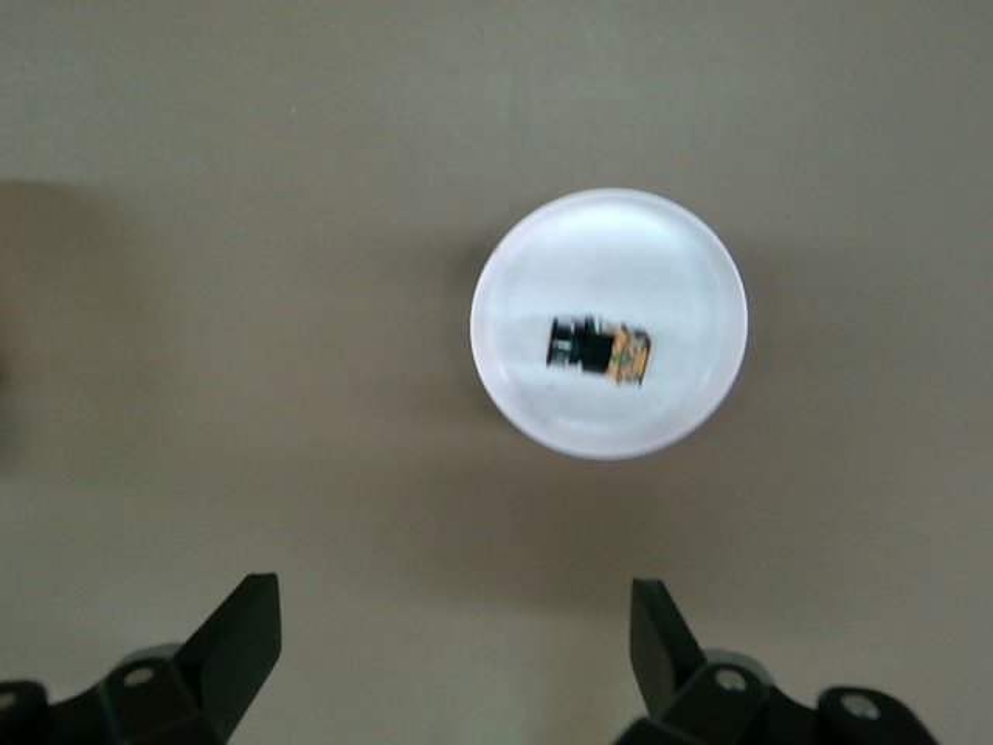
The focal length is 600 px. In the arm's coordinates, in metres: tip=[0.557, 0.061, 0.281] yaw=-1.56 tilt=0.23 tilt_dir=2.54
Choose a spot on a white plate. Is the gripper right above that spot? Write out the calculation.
White plate: at (612, 255)
Spot straight below the gripper: (533, 341)
Error right in the image ≈ 0.052 m
Error up in the image ≈ 0.061 m
Image right, in the arm's axes = (cos(yaw), sin(yaw)) = (cos(-1.56), sin(-1.56)) = (0.011, -1.000)
Image up, in the arm's axes = (-sin(yaw), cos(yaw)) = (1.000, 0.011)
Move = error right × image right + error up × image up = 0.052 × (0.011, -1.000) + 0.061 × (1.000, 0.011) = (0.062, -0.051) m
Goal = tip + move = (0.557, 0.061) + (0.062, -0.051) = (0.619, 0.010) m
Length of the move = √(0.062² + (-0.051)²) = 0.080 m
Lined up (within 0.02 m)? 0.080 ≥ 0.02, so no
